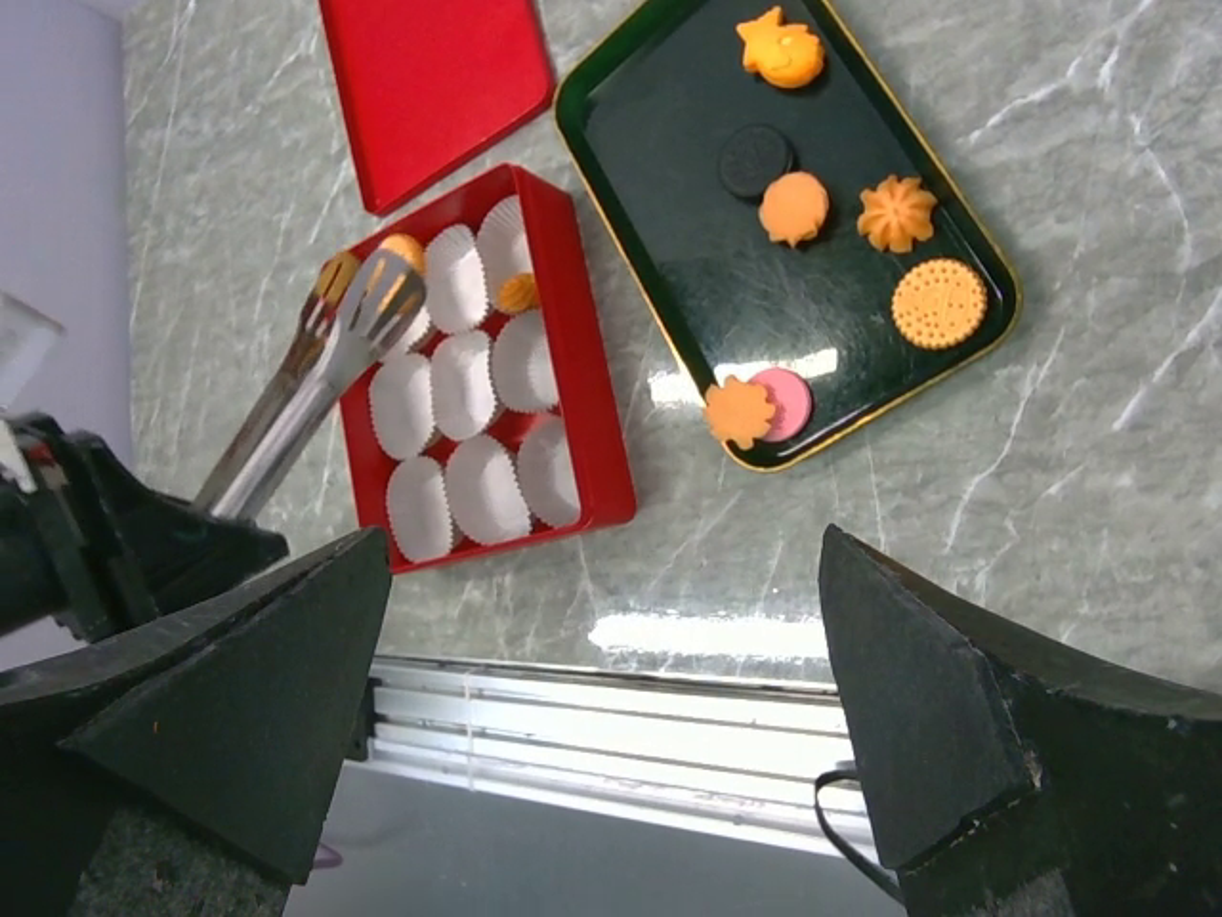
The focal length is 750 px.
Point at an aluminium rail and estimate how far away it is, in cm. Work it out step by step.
Location: (631, 707)
Endpoints: (598, 812), (617, 676)
Size in pixels = √((617 − 598)² + (812 − 676)²) = 137 px
Real size ≈ 9.7 cm
Distance = focal length × real size ÷ size in pixels = 750 × 9.7 ÷ 137 = 53.1 cm
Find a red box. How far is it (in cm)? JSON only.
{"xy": [596, 363], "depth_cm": 51.0}
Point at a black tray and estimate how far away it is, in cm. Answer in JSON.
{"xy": [650, 153], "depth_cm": 50.7}
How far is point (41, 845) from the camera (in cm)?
6.4
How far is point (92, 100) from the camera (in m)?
0.84
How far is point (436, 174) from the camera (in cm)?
59.5
